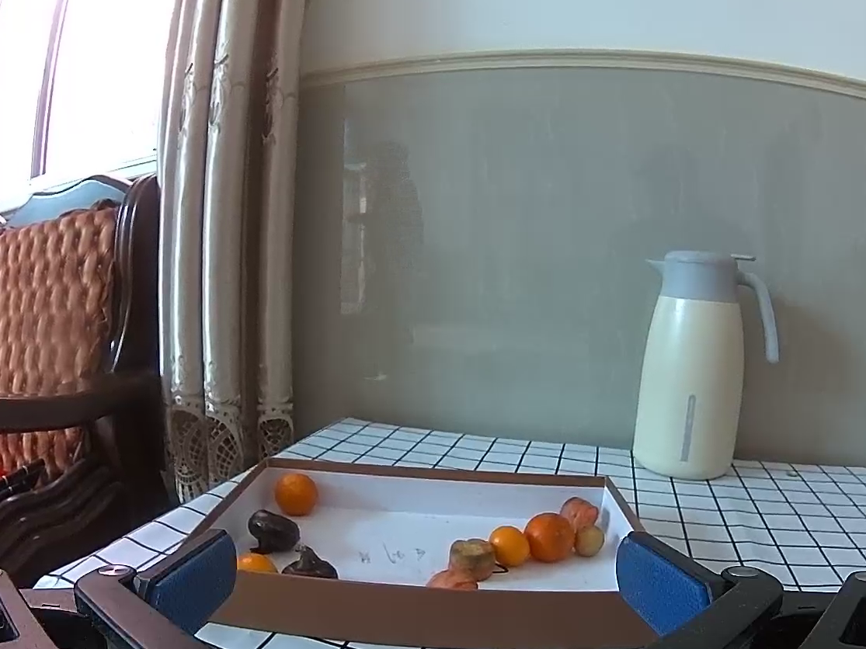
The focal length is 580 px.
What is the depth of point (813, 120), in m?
0.632
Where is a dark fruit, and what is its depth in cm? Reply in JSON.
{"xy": [275, 533], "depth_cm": 44.6}
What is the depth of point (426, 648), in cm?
34.6
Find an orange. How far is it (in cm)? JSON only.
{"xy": [293, 491], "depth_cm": 51.8}
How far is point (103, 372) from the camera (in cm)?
83.6
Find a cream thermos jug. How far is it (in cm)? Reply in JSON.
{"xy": [693, 352], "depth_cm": 63.0}
